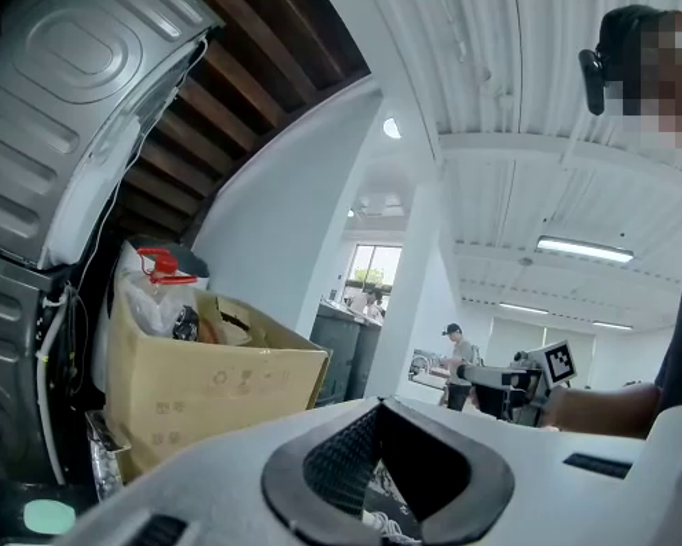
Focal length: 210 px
Input: depth of point (x=516, y=383)
[centimetres] Round it. Just the number.
Output: 21
Input: Estimate how far point (x=425, y=134) lies from point (x=561, y=270) in the physical scene. [centimetres] Round it. Just the number.
Output: 283
Input: What's the z-distance of point (x=425, y=134) from the camera? [centimetres] Round it. Just the number.
Output: 130
Input: What's the depth to point (x=447, y=118)? [centimetres] Round it. Just the number.
Output: 134
